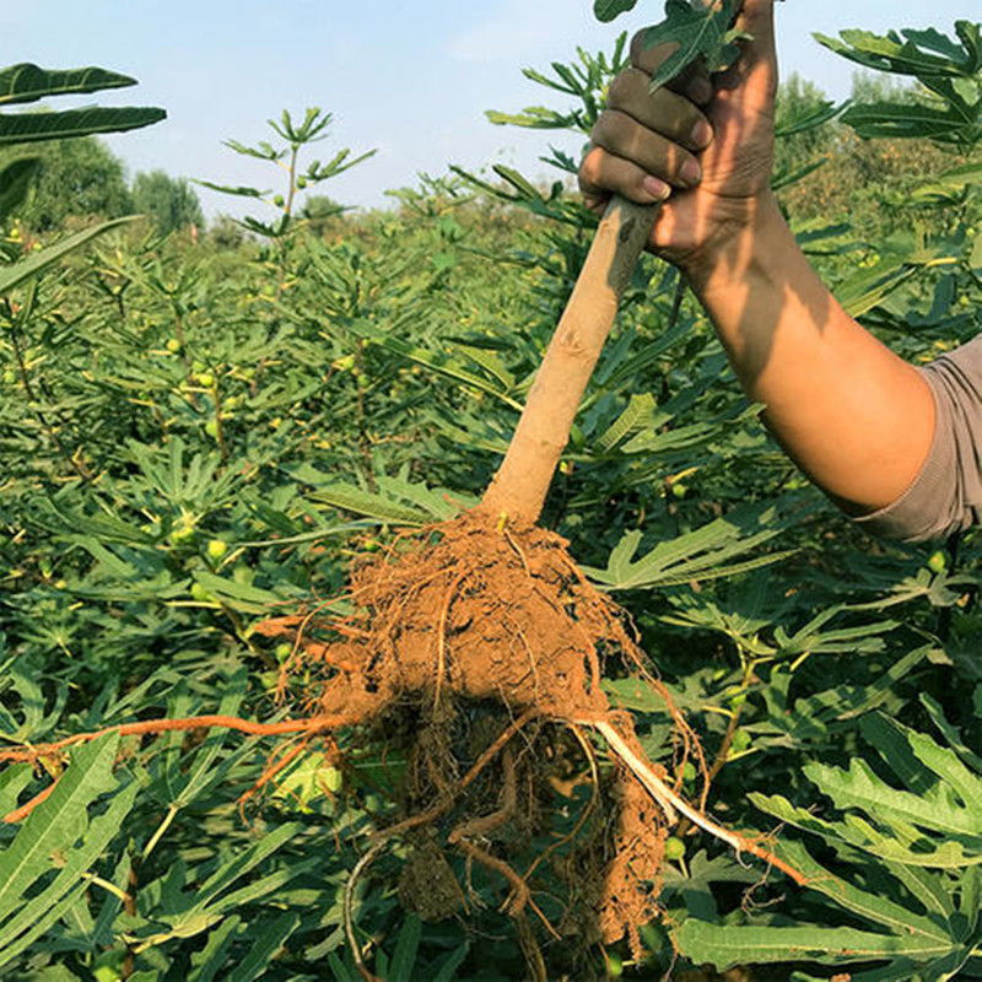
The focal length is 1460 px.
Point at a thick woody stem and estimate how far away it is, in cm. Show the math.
Position in the image: (568, 362)
Edges: (507, 514), (635, 205)
Span in the image = √((635 - 507)² + (514 - 205)²) = 334 px
Real span ≈ 18.5 cm
Distance = focal length × real span / span in the image = 1460 × 18.5 / 334 = 80.9 cm
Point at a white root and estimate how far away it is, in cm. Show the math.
Position in the image: (683, 805)
Edges: (582, 724), (803, 884)
Span in the image = √((803 - 582)² + (884 - 724)²) = 273 px
Real span ≈ 15.0 cm
Distance = focal length × real span / span in the image = 1460 × 15.0 / 273 = 80.2 cm
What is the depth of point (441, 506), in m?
0.915
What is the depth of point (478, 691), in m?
0.826
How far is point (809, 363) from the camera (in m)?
0.917
